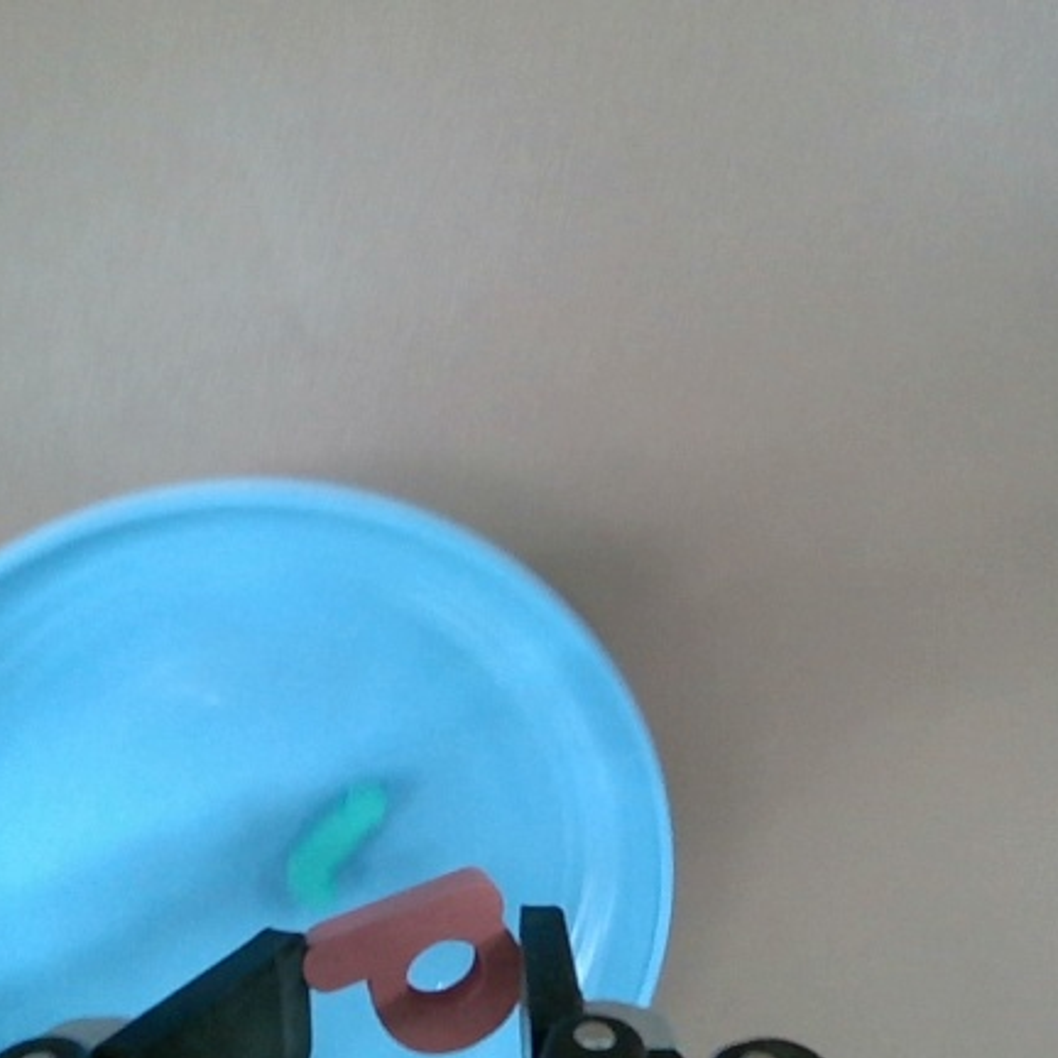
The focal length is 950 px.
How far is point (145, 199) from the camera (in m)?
0.214
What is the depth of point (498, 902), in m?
0.152
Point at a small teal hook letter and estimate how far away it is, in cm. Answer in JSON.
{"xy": [336, 838], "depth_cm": 23.2}
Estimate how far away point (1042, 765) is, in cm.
27.9
